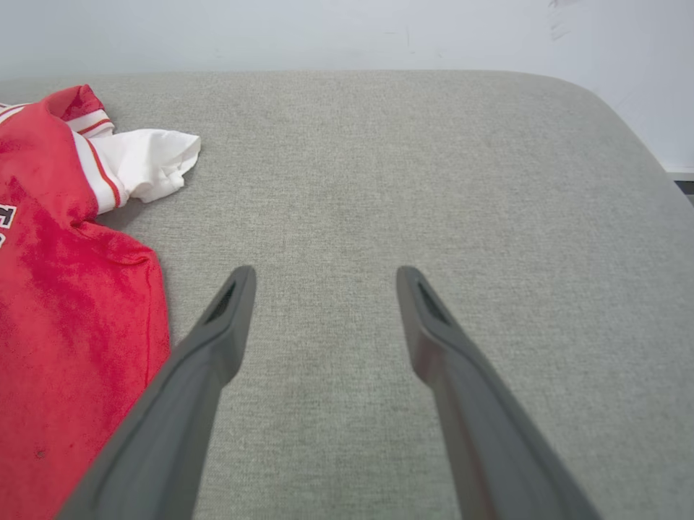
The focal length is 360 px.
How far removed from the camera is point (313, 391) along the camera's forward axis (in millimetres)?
176

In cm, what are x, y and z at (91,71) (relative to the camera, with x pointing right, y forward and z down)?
(-38.4, 49.0, -28.4)

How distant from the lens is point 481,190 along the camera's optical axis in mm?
263

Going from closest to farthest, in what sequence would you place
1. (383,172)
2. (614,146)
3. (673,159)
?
(383,172), (614,146), (673,159)

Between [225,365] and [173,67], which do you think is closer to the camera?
[225,365]

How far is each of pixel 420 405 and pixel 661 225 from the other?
9.09 inches

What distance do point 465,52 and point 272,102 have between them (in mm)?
353

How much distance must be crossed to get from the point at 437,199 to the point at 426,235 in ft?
0.113

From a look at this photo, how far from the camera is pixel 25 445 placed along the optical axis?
0.456 feet

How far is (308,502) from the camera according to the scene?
15.3cm

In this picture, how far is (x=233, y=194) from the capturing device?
24.2 cm

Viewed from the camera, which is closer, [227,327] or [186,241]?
[227,327]

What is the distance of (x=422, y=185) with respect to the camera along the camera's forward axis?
0.260 meters

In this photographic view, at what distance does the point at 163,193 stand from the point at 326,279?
131 millimetres

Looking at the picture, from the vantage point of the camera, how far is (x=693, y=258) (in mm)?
249

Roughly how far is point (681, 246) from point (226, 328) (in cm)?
31.4

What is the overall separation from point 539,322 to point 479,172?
122mm

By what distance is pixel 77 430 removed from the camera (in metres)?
0.147

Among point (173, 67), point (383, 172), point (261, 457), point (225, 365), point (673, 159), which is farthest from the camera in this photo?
point (673, 159)

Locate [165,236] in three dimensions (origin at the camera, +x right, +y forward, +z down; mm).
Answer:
(-116, 218, -15)

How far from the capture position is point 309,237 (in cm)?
22.5

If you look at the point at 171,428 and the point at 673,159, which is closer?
the point at 171,428

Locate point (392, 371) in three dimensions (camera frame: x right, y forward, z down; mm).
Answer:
(23, 185, 58)
